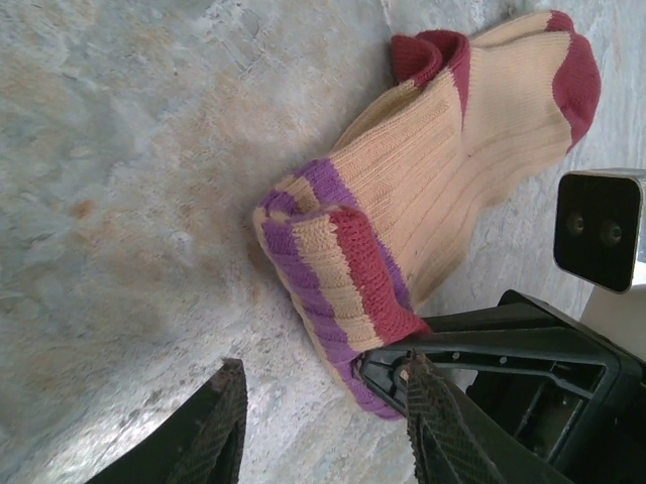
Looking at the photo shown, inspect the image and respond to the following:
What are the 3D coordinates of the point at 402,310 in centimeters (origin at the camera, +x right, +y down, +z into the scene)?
(2.7, 2.2, 13.1)

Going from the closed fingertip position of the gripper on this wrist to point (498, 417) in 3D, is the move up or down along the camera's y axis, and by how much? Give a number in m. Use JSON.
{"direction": "down", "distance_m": 0.033}

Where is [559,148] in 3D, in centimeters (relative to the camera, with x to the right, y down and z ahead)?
(13.8, -5.5, 22.8)

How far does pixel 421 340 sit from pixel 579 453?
0.216 ft

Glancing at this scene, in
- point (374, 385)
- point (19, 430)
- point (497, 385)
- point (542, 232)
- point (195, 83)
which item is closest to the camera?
point (19, 430)

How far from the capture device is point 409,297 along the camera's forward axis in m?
0.164

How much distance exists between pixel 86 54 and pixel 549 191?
0.284 metres

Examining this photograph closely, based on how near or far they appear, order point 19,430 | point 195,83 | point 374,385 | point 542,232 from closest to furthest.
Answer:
point 19,430 → point 195,83 → point 374,385 → point 542,232

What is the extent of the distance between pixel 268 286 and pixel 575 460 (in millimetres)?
119

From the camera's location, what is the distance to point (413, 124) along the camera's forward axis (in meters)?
0.146

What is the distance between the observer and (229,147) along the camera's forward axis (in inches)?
4.75

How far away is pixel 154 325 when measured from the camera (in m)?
0.109

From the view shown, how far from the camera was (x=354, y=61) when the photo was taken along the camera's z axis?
0.497 ft

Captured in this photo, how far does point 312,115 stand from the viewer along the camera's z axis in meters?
0.140

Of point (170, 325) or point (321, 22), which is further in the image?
point (321, 22)

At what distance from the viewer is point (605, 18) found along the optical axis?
0.332 m

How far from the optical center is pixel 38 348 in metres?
0.092

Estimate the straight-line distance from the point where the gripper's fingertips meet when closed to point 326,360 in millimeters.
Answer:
46

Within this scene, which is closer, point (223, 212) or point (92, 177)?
point (92, 177)

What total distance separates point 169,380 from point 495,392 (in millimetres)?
123

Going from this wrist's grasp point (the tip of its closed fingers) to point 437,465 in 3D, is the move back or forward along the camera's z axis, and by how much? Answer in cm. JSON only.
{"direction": "back", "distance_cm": 1.9}

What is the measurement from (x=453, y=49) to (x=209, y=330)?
0.138 meters

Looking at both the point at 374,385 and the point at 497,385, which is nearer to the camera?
the point at 374,385

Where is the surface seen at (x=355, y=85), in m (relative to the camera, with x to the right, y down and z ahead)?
(0.013, -0.061, 0.153)

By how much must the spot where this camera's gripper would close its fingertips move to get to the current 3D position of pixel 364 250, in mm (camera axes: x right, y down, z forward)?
(11, -31, 15)

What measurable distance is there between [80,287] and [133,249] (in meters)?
0.016

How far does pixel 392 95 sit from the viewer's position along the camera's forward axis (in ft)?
0.472
